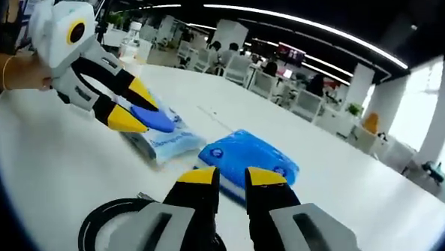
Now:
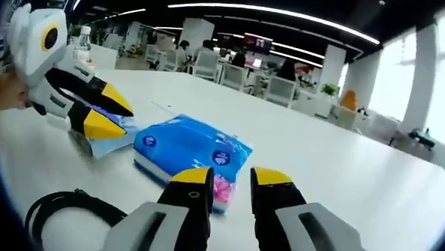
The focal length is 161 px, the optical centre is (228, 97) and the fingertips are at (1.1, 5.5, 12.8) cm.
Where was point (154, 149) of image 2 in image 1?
[221, 160]
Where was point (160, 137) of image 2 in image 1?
[227, 151]
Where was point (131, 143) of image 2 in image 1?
[190, 150]
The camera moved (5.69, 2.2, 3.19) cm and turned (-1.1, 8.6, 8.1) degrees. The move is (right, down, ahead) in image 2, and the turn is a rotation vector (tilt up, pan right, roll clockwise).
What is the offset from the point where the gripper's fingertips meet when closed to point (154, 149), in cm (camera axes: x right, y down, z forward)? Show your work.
Same point in image 1: (221, 160)
Lens distortion: too large to triangulate
Depth ≈ 16.3 cm
Right of the camera ≈ -8.4 cm
Down from the camera ≈ 6.0 cm
From the fingertips = (right, down, depth) - fingertips = (-8.4, 6.0, 16.3) - (1.1, 5.5, 12.8) = (-9.5, 0.5, 3.5) cm
Between the fingers? no
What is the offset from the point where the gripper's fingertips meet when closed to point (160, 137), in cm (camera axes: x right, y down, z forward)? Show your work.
Same point in image 1: (227, 151)
Lens distortion: too large to triangulate
Depth ≈ 17.1 cm
Right of the camera ≈ -7.8 cm
Down from the camera ≈ 4.7 cm
From the fingertips = (right, down, depth) - fingertips = (-7.8, 4.7, 17.1) - (1.1, 5.5, 12.8) = (-8.9, -0.8, 4.3) cm
Between the fingers? no
